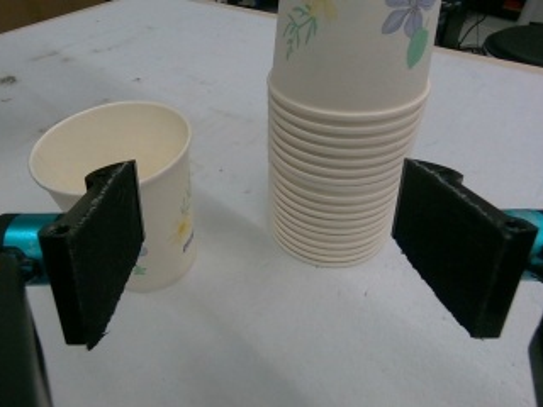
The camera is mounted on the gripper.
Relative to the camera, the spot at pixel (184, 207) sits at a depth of 6.9 inches.
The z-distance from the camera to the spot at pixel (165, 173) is 5.8 inches.
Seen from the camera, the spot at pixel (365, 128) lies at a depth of 6.0 inches.
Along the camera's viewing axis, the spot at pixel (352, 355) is 6.8 inches out.
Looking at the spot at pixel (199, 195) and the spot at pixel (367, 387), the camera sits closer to the spot at pixel (367, 387).
